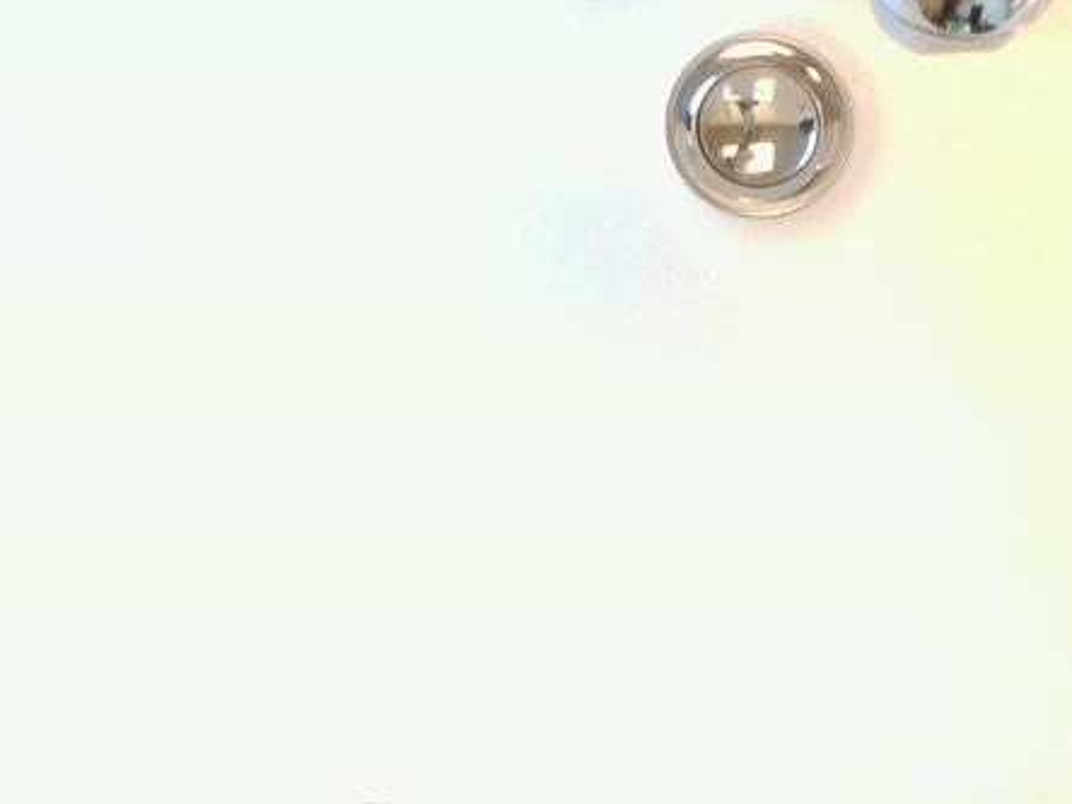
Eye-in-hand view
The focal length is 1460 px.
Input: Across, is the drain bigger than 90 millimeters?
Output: No
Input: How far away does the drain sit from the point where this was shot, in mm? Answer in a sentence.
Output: The distance from the camera to the drain is 446 millimeters.
